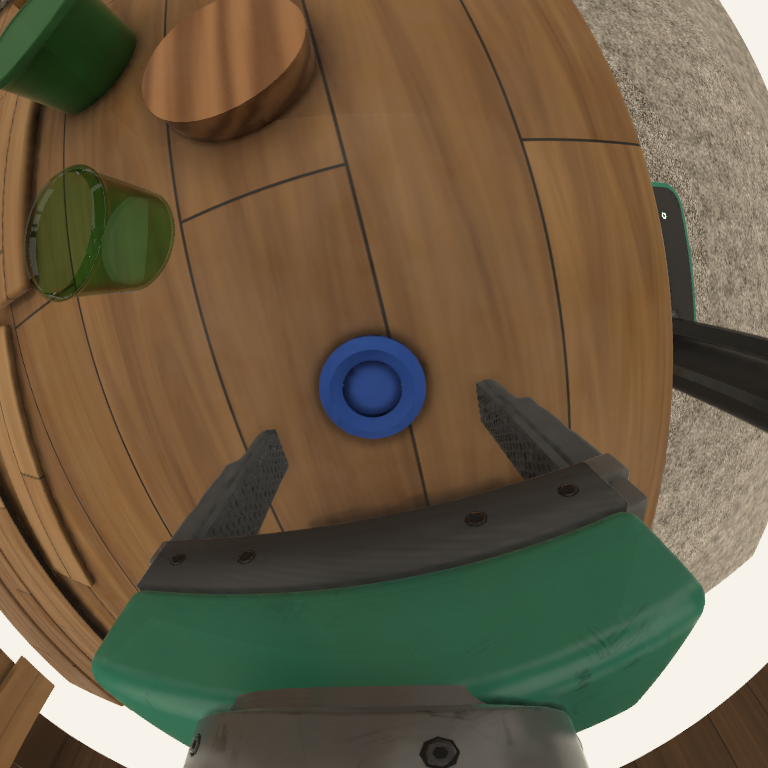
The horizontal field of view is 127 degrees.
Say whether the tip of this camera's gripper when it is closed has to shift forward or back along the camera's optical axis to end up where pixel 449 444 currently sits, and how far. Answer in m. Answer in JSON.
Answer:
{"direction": "forward", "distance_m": 0.054}

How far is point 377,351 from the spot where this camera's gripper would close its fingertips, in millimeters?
48

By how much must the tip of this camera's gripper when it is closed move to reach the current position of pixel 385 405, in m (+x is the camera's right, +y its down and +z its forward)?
(0.004, -0.009, 0.043)

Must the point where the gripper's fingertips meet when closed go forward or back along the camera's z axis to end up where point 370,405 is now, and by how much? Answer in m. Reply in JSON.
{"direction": "forward", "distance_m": 0.043}

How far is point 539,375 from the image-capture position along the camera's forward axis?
22.6 centimetres

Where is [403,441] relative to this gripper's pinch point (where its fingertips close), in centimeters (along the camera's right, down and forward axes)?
(1.7, 1.7, 5.2)

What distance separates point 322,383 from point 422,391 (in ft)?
0.21

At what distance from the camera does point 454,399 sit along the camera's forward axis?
0.23 metres

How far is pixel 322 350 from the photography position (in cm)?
21.9

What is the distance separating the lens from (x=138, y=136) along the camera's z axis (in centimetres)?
16.8

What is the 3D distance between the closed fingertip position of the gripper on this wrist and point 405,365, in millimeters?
45

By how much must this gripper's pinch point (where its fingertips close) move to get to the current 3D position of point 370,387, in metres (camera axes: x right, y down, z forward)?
(-0.006, -0.021, 0.039)

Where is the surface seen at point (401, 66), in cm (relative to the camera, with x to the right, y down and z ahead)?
(1.2, -21.7, 16.5)

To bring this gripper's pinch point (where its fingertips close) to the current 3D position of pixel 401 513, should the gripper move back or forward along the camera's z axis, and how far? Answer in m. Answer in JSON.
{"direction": "back", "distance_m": 0.112}

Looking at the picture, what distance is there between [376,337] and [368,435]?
64 mm

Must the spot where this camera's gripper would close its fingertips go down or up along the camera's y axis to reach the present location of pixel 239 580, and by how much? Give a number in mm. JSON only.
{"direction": "down", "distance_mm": 17}

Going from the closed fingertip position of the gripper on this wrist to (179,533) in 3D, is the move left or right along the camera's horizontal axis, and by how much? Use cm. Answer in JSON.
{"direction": "left", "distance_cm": 6.7}

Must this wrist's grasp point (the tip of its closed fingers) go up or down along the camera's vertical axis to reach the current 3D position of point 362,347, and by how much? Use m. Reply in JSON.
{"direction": "up", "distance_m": 0.045}

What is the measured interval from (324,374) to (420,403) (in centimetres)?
6.3

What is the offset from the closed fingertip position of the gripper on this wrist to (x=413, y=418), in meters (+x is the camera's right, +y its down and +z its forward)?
(0.022, -0.001, 0.039)
